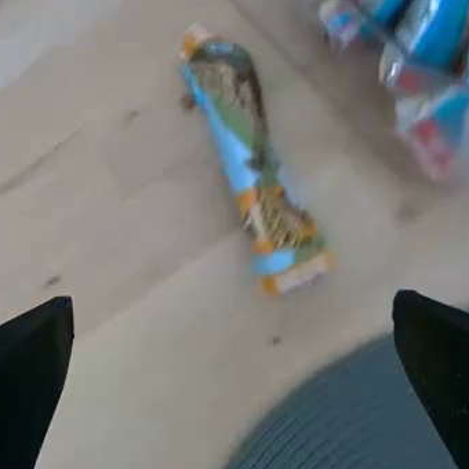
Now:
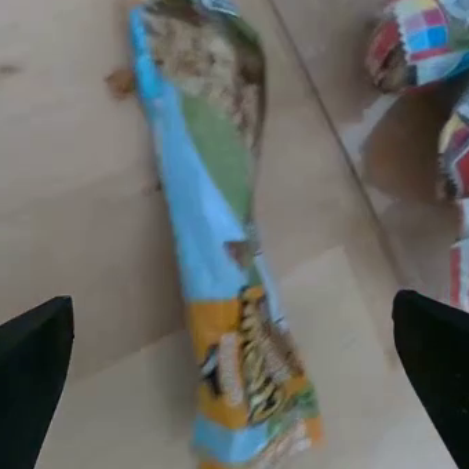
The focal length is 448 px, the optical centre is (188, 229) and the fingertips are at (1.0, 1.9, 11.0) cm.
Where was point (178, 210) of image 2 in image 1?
[221, 153]
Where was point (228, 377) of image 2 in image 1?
[257, 226]
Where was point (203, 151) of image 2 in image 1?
[227, 121]
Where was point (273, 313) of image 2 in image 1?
[292, 199]
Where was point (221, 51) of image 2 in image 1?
[225, 71]
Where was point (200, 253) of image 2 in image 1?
[233, 168]
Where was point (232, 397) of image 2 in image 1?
[262, 237]
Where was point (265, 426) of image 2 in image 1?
[290, 255]
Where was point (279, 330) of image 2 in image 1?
[297, 208]
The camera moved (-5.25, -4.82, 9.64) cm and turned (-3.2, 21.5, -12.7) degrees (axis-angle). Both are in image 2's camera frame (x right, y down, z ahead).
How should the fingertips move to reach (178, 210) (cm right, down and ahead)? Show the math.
Match in image 1: (221, 153)
Lens distortion: small
Without the rotation = (221, 153) rotated by (3.2, -21.5, 12.7) degrees = (70, 114)
Disparity in x = 70 - 178 = -108 px
Pixels from centre = 70 - 188 = -118 px
Depth = (focal length · move right - pixels from centre · move ahead) / disparity = (448 · (-5.25) - (-118) · 9.64) / (-108) = (-2352 - (-1137.52)) / (-108) = -1214.48 / (-108) = 11.2 cm
Right of the camera = (x - centre x) · depth / focal length = (178 - 188) · 11.2 / 448 = -0.2 cm
Down from the camera = (y - centre y) · depth / focal length = (210 - 229) · 11.2 / 448 = -0.5 cm
Offset = (right, down, depth) - fingertips = (-0.2, -0.5, 11.2) - (1.0, 1.9, 11.0) = (-1.2, -2.4, 0.2) cm
Is that point where the fingertips would close? no
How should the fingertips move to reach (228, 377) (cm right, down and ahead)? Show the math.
Match in image 1: (257, 226)
Lens distortion: small
Without the rotation = (257, 226) rotated by (3.2, -21.5, 12.7) degrees = (90, 197)
Disparity in y = 197 - 377 = -180 px
Pixels from centre = 197 - 229 = -32 px
Depth = (focal length · move down - pixels from centre · move ahead) / disparity = (448 · (-4.82) - (-32) · 9.64) / (-180) = (-2159.36 - (-308.48)) / (-180) = -1850.88 / (-180) = 10.3 cm
Right of the camera = (x - centre x) · depth / focal length = (228 - 188) · 10.3 / 448 = 0.9 cm
Down from the camera = (y - centre y) · depth / focal length = (377 - 229) · 10.3 / 448 = 3.4 cm
Offset = (right, down, depth) - fingertips = (0.9, 3.4, 10.3) - (1.0, 1.9, 11.0) = (-0.1, 1.5, -0.7) cm
Is that point where the fingertips would close? maybe
